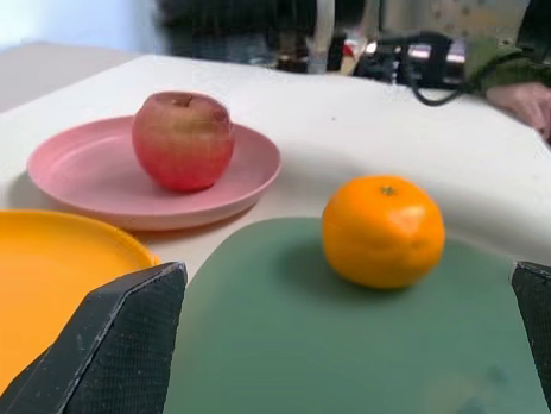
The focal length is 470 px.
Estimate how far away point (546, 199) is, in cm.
42.4
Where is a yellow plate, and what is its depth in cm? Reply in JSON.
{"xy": [12, 271], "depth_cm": 27.6}
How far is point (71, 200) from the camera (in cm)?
34.4
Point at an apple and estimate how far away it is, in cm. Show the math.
Position in the image: (183, 143)
Opposite edges: (133, 141), (233, 141)
Size in the image = 233 - 133 = 100 px
Actual size ≈ 7.2 cm
Depth = focal length · actual size / size in the image = 470 · 7.2 / 100 = 33.8 cm
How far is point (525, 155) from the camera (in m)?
0.532
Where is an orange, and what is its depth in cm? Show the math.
Position in the image: (384, 232)
Opposite edges: (322, 232), (444, 232)
Size in the image = 444 - 322 = 122 px
Actual size ≈ 7.3 cm
Depth = focal length · actual size / size in the image = 470 · 7.3 / 122 = 28.1 cm
